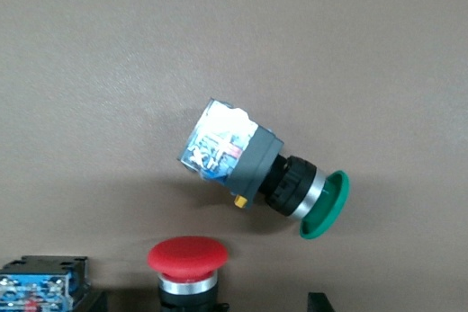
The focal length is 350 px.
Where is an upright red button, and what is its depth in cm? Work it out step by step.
Position in the image: (188, 260)
Edge pixels: (147, 259), (227, 259)
Apparent size = 227 - 147 = 80 px
Actual size ≈ 3.9 cm
Depth = focal length * actual size / apparent size = 350 * 3.9 / 80 = 17.1 cm
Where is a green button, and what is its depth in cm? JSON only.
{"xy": [254, 165], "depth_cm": 16.5}
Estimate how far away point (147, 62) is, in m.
0.182
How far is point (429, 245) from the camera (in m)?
0.204
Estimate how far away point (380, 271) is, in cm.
20.2
